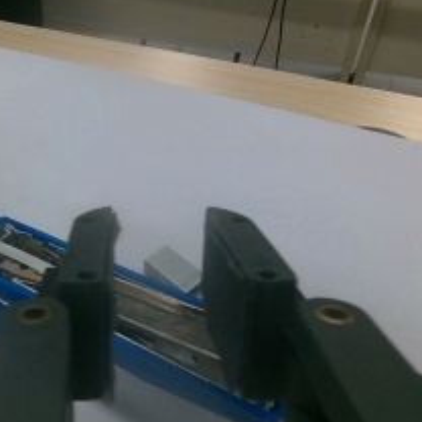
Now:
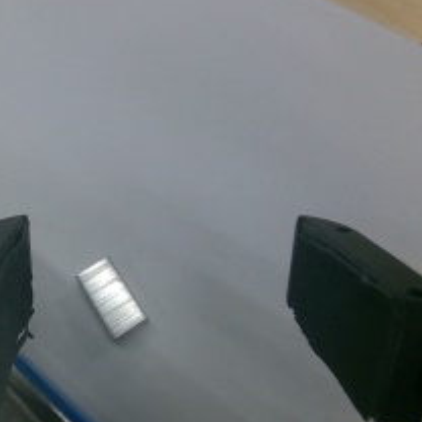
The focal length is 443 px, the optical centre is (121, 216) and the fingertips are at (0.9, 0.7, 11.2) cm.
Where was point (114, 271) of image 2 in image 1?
[176, 255]
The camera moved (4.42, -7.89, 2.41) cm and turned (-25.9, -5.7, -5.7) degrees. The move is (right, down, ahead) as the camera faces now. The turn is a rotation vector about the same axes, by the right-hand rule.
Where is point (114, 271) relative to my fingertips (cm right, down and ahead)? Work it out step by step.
Match in image 1: (176, 255)
Lens distortion: small
With the camera's turn undone = (176, 255) rotated by (25.9, 5.7, 5.7) degrees = (233, 54)
Disparity in y = 54 − 271 = -217 px
Pixels from centre = 54 − 216 = -162 px
Depth = (focal length × move down − pixels from centre × move ahead) / disparity = (443 × (-7.89) − (-162) × 2.41) / (-217) = (-3495.27 − (-390.42)) / (-217) = -3104.85 / (-217) = 14.3 cm
Right of the camera = (x − centre x) × depth / focal length = (114 − 121) × 14.3 / 443 = -0.2 cm
Down from the camera = (y − centre y) × depth / focal length = (271 − 216) × 14.3 / 443 = 1.8 cm
Offset = (right, down, depth) − fingertips = (-0.2, 1.8, 14.3) − (0.9, 0.7, 11.2) = (-1.1, 1.1, 3.1) cm
Between the fingers? no
